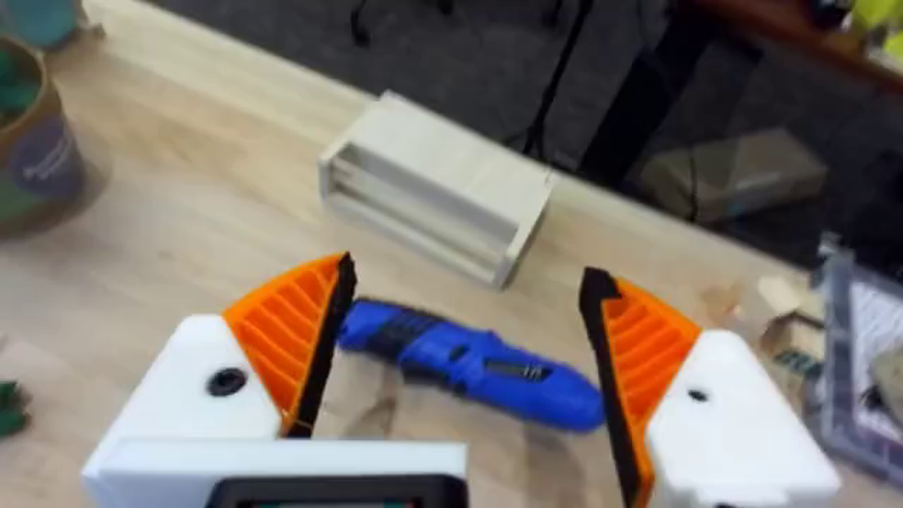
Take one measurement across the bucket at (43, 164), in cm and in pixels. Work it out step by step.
Real size ≈ 11.7 cm
Edge pixels: (42, 61), (42, 219)
Size in pixels = 219 - 61 = 158 px
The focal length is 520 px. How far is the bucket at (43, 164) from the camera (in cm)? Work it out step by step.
Depth = focal length × real size / size in pixels = 520 × 11.7 / 158 = 38.5 cm
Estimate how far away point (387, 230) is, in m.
0.46
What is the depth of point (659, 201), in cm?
185.2
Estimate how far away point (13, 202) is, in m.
0.37
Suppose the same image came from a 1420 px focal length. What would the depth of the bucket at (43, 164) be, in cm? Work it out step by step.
Depth = focal length × real size / size in pixels = 1420 × 11.7 / 158 = 105.2 cm
